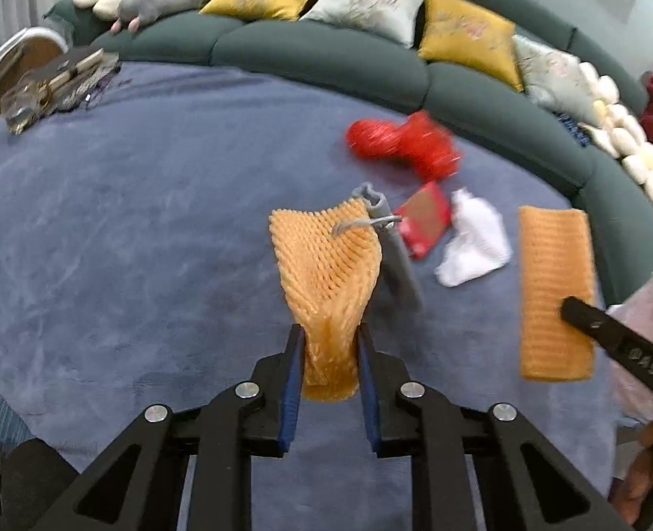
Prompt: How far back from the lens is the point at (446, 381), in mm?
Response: 222 mm

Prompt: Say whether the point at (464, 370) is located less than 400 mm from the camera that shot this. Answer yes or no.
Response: yes

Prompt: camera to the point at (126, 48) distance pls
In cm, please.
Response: 72.9 cm

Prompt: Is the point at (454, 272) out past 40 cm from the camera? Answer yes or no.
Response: no

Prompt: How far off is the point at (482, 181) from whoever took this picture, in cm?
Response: 39.4 cm

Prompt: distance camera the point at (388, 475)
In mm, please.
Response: 176 mm

